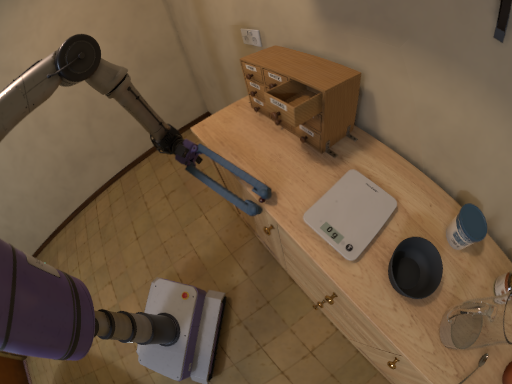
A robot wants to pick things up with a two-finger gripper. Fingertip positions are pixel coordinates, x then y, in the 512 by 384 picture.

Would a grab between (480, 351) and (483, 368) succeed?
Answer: Yes

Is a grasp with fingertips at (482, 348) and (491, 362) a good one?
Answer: No

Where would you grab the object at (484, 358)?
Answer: [[479, 349], [483, 370]]

